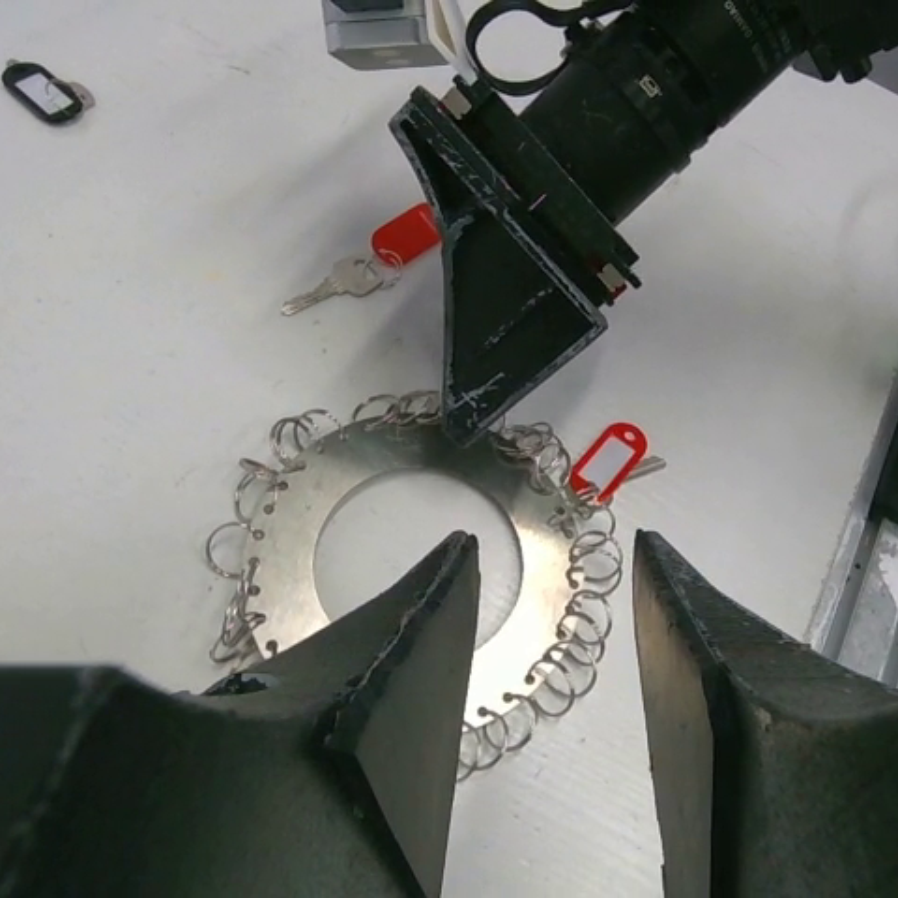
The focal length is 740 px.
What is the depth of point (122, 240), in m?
0.354
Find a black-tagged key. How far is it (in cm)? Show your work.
Pixel: (43, 88)
Edges: (2, 72), (82, 114)
Apparent size = √((82 - 2)² + (114 - 72)²) = 90 px
Actual size ≈ 4.7 cm
Depth = focal length · actual size / apparent size = 740 · 4.7 / 90 = 38.6 cm
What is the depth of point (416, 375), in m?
0.353
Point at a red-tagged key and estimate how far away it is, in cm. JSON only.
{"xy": [608, 455], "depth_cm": 35.3}
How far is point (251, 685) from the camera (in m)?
0.071
